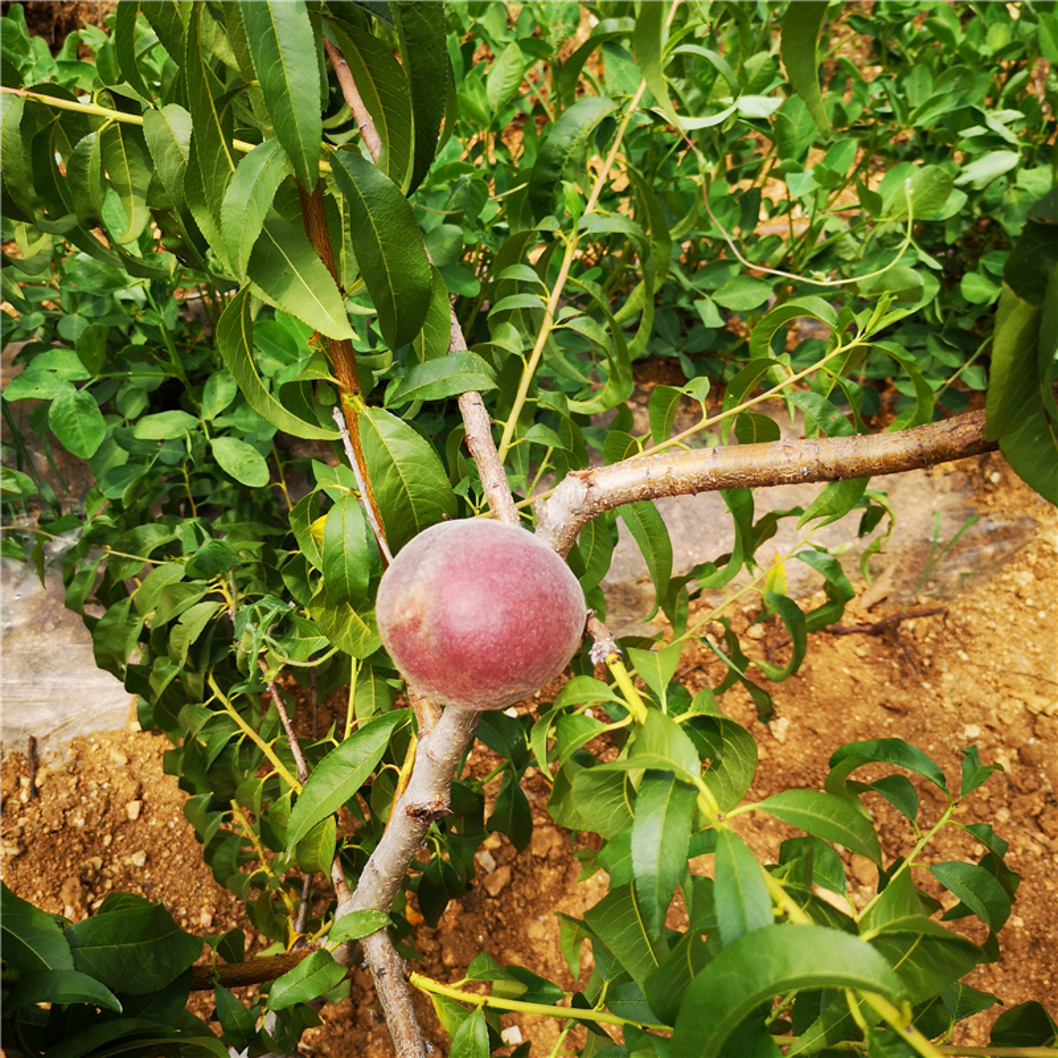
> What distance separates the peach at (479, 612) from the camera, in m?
0.348
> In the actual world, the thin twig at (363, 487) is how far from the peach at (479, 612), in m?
0.108
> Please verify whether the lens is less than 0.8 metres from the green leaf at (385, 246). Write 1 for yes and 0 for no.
1
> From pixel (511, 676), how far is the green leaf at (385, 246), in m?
0.146
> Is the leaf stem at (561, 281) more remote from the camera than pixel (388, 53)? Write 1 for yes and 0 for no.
1
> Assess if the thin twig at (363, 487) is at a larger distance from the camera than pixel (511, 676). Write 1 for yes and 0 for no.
1
